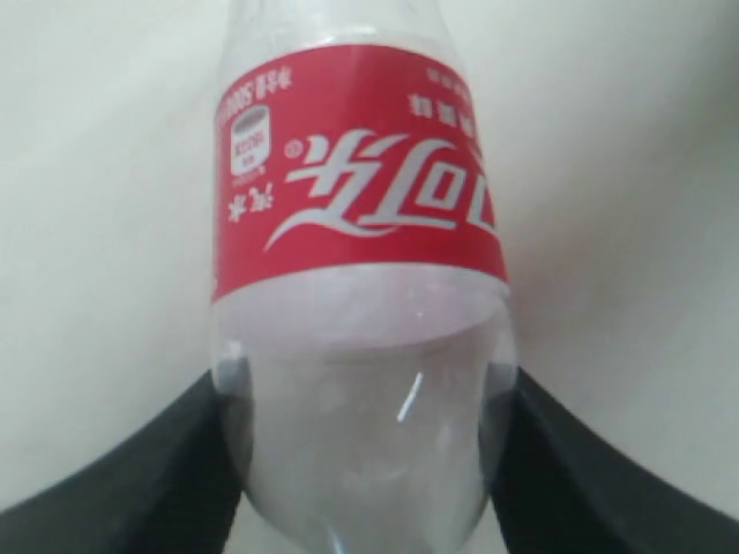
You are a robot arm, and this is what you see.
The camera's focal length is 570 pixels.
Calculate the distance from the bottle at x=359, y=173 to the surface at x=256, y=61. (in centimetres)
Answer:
3.6 centimeters
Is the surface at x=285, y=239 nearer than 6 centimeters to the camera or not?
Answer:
No
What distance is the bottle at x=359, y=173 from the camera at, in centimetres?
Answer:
9.8 centimeters
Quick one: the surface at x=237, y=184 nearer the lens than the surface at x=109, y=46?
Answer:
Yes
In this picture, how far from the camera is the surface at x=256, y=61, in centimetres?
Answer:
11.4 centimeters
